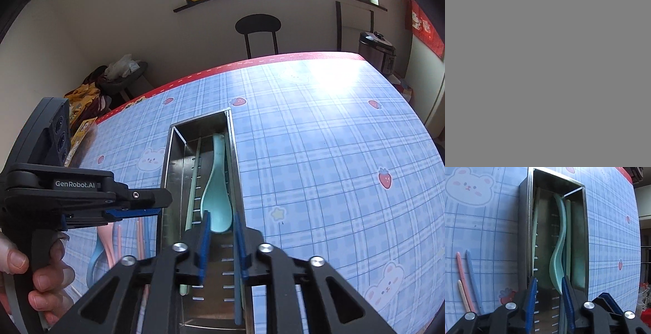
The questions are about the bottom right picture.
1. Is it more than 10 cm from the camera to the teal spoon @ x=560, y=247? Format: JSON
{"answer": true}
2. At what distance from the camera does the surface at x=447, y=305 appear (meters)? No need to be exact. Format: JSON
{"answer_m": 0.11}
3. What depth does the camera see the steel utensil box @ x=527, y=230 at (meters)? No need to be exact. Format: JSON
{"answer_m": 0.13}
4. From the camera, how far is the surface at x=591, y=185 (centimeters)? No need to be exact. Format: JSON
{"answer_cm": 26}
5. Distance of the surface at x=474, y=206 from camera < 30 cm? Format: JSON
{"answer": true}
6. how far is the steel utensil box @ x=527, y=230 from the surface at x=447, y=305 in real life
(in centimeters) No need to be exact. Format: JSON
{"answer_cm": 13}
